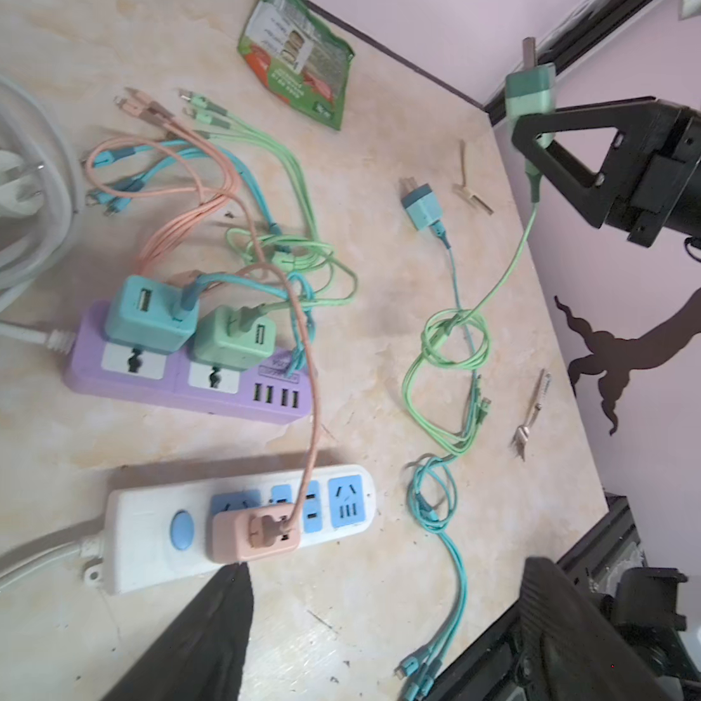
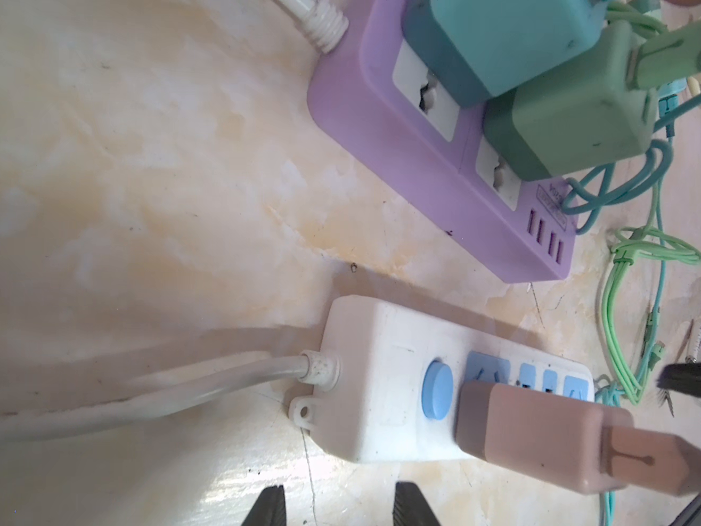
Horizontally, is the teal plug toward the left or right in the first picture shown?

left

